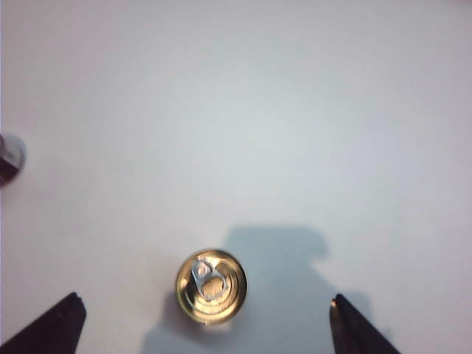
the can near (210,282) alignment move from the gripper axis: 0.016 metres to the left, 0.118 metres down.
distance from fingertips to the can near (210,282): 0.163 metres.
